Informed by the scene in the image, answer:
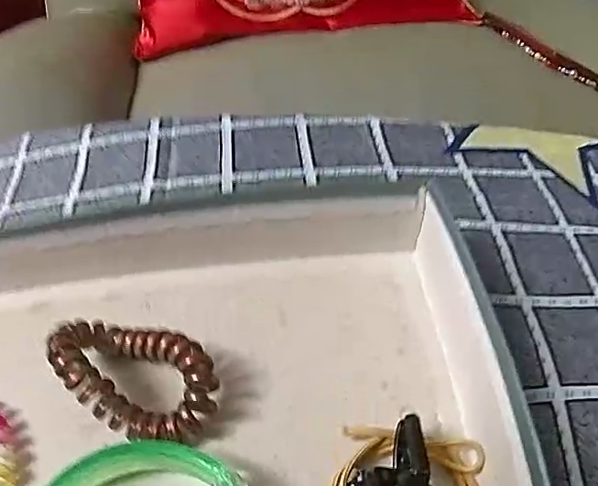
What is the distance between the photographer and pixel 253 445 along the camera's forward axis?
0.17 m

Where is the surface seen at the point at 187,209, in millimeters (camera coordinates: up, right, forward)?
(13, -40, 206)

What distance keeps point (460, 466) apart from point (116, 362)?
0.12 metres

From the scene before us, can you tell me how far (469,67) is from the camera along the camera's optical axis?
0.55 metres

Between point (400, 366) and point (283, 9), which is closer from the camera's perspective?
point (400, 366)

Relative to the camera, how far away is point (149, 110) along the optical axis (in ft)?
1.80

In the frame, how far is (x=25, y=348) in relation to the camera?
195mm

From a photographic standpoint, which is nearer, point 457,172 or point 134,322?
point 134,322

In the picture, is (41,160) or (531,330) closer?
(531,330)

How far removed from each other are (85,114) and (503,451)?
1.527 ft

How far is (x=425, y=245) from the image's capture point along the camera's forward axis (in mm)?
216

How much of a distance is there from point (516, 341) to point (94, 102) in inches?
18.00

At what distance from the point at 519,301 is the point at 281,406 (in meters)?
0.11

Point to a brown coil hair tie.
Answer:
(138, 379)

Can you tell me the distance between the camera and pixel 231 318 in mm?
204

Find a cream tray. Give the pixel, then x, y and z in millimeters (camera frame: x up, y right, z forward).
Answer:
(115,264), at (-7, -72, 215)

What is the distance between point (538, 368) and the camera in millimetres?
194

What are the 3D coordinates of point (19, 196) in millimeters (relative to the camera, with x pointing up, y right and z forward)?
(31, -146, 276)

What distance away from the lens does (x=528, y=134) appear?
1.009ft
